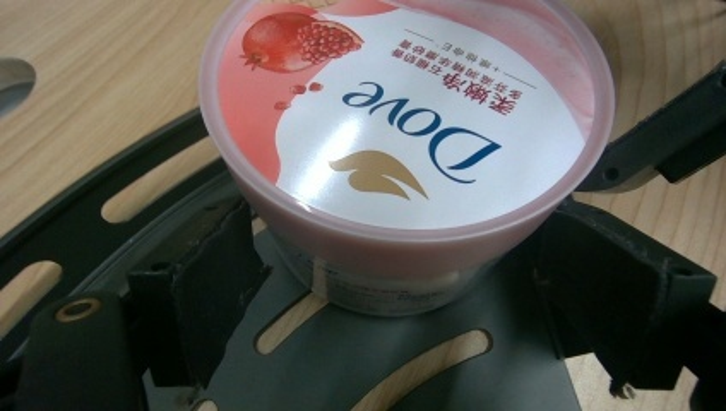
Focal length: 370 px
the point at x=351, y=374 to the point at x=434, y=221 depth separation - 2 inches
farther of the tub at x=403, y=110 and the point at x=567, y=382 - the point at x=567, y=382
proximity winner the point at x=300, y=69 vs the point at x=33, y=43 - the point at x=300, y=69
